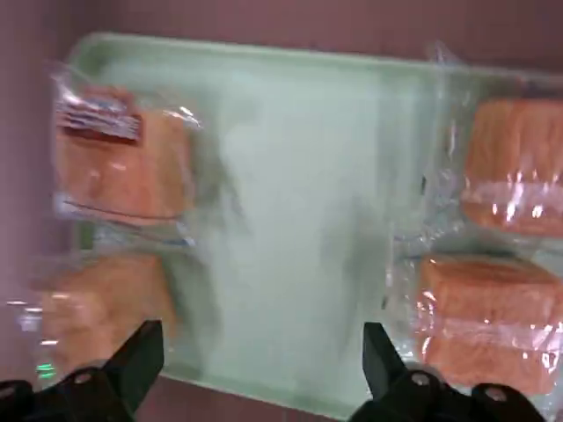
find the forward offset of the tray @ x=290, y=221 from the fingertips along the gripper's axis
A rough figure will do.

about 4 inches

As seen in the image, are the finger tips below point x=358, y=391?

no

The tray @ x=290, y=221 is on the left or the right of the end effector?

right

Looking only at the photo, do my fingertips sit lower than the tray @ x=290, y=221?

yes

